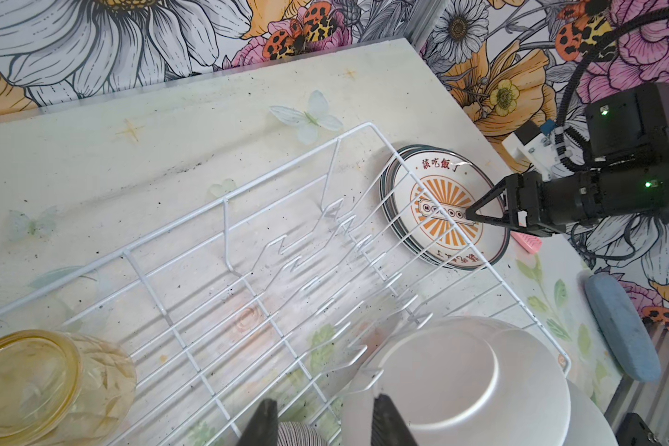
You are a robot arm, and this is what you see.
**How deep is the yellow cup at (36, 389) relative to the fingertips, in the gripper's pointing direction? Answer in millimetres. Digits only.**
71

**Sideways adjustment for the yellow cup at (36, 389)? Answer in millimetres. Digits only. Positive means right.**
-173

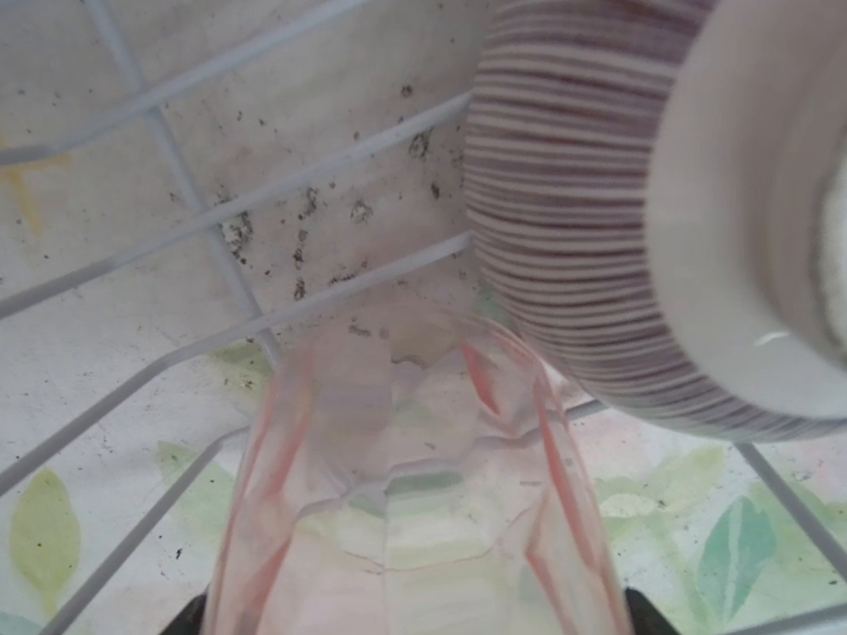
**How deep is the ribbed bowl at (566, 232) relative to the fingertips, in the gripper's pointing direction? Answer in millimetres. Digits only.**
16

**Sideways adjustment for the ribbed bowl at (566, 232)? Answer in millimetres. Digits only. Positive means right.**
25

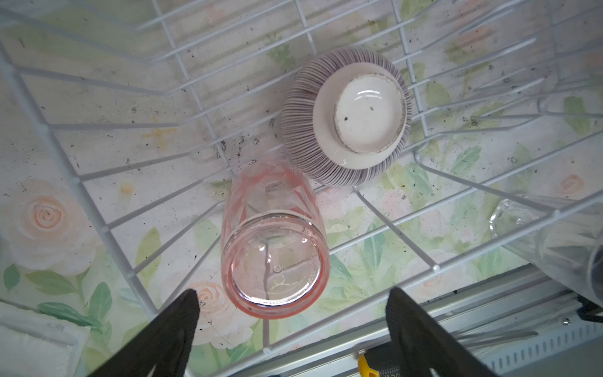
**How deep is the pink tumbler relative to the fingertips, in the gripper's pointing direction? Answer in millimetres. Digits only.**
26

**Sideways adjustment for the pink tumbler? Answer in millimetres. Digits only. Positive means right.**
-9

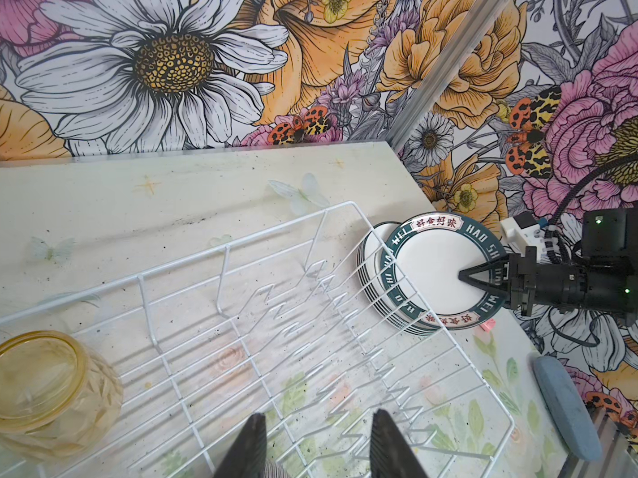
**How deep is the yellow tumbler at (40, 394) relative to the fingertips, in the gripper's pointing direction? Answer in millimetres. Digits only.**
84

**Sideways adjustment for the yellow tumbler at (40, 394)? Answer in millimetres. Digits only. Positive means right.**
-185

